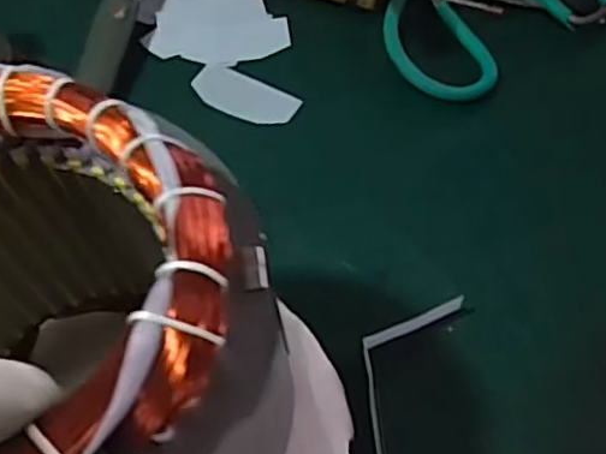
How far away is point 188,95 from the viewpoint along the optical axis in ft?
1.50

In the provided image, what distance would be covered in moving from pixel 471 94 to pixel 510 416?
19.4 centimetres

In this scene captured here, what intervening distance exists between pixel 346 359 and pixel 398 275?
5.8 centimetres

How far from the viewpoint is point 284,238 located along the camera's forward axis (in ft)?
1.29

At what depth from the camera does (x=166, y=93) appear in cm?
45.8

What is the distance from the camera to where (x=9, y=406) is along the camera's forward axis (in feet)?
0.53

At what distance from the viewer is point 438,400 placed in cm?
33.9

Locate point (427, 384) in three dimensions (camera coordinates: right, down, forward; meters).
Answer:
(0.060, 0.076, 0.343)

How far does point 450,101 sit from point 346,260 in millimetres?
122

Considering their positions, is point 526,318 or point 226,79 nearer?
point 526,318

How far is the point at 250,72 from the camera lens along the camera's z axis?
0.47m

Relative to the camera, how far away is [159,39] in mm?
484

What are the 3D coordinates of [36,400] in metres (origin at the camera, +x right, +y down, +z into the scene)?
(-0.060, 0.039, 0.168)

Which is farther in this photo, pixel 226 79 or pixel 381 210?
pixel 226 79

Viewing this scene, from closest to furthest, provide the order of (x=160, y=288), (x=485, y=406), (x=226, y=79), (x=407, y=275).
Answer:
1. (x=160, y=288)
2. (x=485, y=406)
3. (x=407, y=275)
4. (x=226, y=79)

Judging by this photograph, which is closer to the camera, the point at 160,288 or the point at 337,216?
the point at 160,288

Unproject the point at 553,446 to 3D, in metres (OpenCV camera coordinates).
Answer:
(0.116, 0.101, 0.324)

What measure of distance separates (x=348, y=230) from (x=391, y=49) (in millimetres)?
129

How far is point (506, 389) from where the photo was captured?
1.119 ft

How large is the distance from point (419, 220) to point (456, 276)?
40 millimetres

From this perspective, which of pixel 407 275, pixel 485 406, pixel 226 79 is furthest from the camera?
pixel 226 79

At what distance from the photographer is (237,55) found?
0.47 m

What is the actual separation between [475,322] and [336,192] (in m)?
0.11
